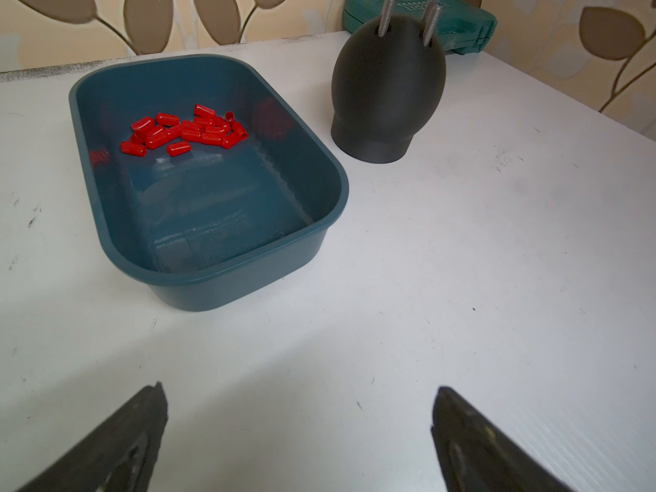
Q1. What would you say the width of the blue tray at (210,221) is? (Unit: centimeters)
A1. 16

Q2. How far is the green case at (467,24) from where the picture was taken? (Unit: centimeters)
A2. 51

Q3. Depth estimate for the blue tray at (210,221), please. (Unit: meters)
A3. 0.25

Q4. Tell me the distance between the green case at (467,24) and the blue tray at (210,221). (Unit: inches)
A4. 24

